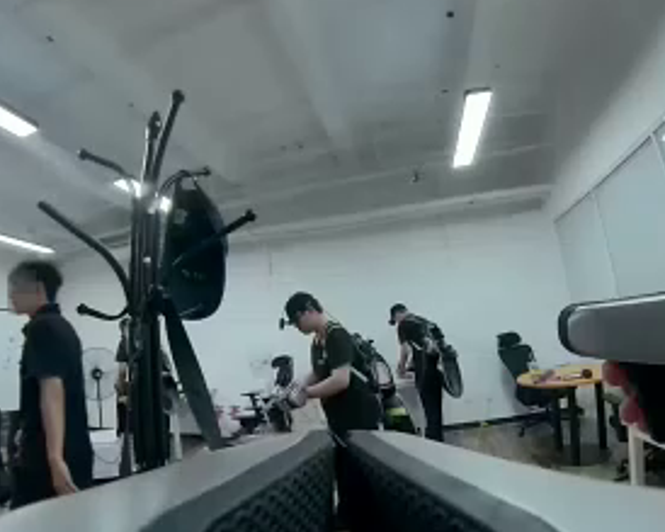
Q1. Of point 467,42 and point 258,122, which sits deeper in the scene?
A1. point 258,122

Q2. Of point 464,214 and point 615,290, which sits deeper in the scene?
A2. point 464,214

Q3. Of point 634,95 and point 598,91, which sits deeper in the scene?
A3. point 598,91

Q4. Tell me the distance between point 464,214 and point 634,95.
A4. 2.60 metres

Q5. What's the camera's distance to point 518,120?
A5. 3.97 metres

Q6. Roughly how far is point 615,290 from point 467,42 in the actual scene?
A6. 2.73 metres

